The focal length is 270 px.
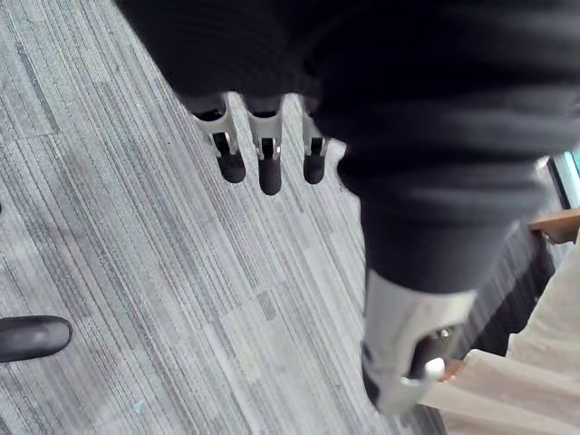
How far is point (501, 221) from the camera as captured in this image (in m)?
0.052

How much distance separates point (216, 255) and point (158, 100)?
36.4 cm

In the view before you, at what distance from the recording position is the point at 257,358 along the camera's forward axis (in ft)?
2.100

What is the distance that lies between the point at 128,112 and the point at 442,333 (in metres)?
0.686

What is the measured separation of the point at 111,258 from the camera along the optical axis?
51.5 centimetres

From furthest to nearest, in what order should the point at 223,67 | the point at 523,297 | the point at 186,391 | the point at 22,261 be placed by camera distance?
1. the point at 523,297
2. the point at 186,391
3. the point at 22,261
4. the point at 223,67

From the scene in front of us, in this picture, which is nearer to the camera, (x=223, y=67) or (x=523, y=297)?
(x=223, y=67)

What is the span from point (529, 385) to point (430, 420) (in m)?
0.398

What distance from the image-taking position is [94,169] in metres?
0.521

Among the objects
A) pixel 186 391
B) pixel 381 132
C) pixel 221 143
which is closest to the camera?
pixel 381 132

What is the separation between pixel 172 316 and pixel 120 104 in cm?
44.4

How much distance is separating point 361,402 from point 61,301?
763 millimetres

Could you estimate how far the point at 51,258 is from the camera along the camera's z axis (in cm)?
46.6

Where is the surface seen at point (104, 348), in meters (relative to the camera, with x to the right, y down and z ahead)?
(-0.345, 0.218, 0.487)

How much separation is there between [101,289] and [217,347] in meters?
0.254

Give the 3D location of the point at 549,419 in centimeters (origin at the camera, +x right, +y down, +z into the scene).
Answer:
(51.8, 40.2, 56.2)

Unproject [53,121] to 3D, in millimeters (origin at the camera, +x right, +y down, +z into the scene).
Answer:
(-445, -187, 496)

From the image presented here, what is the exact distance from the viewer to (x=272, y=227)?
721 mm

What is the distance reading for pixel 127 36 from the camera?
23.30 inches

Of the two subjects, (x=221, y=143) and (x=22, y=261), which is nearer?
(x=221, y=143)

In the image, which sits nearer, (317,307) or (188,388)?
(188,388)

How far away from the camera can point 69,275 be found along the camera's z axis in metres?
0.476

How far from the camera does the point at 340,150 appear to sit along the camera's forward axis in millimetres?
921
